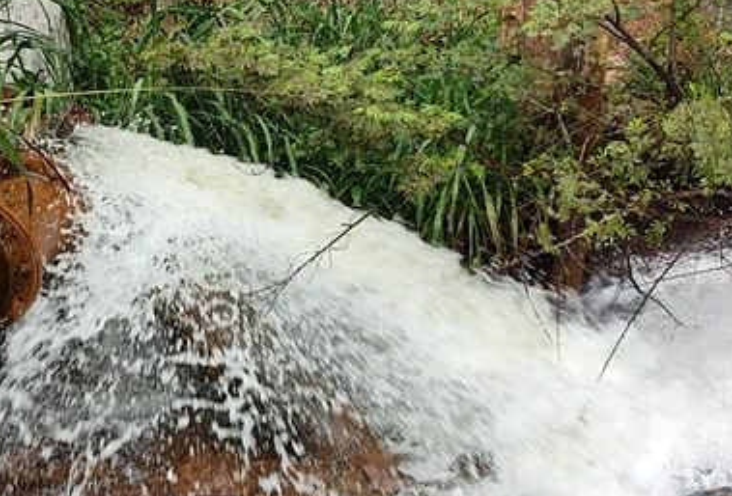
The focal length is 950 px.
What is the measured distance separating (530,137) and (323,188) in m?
0.90

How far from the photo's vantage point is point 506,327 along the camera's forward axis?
12.4 feet

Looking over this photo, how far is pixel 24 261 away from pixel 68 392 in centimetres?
43

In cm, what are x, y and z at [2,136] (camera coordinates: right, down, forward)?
(-110, -34, 286)

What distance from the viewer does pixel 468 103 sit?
13.7 feet

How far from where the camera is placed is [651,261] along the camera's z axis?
4.34 meters

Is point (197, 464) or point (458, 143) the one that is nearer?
point (197, 464)

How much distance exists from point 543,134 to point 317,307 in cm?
120

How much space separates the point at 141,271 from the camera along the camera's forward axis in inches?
124

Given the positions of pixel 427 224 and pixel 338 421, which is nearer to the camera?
pixel 338 421

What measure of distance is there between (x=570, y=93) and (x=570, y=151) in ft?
1.25

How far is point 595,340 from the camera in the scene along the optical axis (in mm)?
3934

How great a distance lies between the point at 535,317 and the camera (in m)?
3.91

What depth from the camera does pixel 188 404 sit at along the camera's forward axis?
290 cm

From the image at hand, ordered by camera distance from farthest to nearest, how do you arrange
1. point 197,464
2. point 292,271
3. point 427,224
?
point 427,224, point 292,271, point 197,464

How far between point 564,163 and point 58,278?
1.80 m

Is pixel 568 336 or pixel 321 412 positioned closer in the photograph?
pixel 321 412

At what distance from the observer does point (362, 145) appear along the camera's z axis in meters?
3.74

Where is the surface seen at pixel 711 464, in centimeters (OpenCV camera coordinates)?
(113, 71, 316)

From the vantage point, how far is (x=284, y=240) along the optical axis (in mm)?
3519

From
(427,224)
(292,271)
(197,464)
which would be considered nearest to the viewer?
(197,464)

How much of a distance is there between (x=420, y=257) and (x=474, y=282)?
0.24 meters

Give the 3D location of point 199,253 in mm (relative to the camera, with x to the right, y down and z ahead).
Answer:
(-570, 20, 3254)
